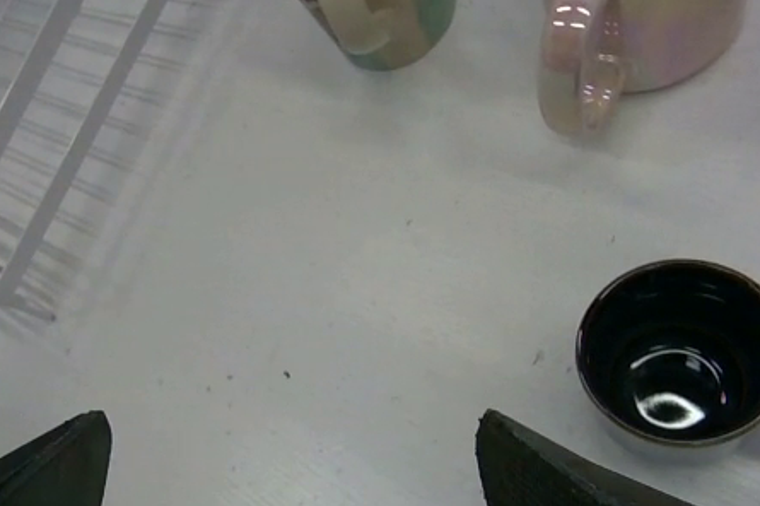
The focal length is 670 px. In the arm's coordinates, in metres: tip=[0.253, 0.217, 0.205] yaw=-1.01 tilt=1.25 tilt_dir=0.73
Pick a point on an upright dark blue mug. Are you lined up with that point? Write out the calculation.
Upright dark blue mug: at (685, 354)
Spot straight below the gripper: (487, 491)
Error right in the image ~ 0.089 m
Error up in the image ~ 0.049 m
Image right, in the arm's axes = (cos(yaw), sin(yaw)) = (cos(-1.01), sin(-1.01)) = (0.532, -0.847)
Image up, in the arm's axes = (-sin(yaw), cos(yaw)) = (0.847, 0.532)
Move = error right * image right + error up * image up = 0.089 * (0.532, -0.847) + 0.049 * (0.847, 0.532) = (0.089, -0.049) m
New position = tip + move = (0.253, 0.217) + (0.089, -0.049) = (0.342, 0.168) m
Length of the move = sqrt(0.089**2 + (-0.049)**2) = 0.102 m
Lined up (within 0.02 m)? 0.102 >= 0.02, so no
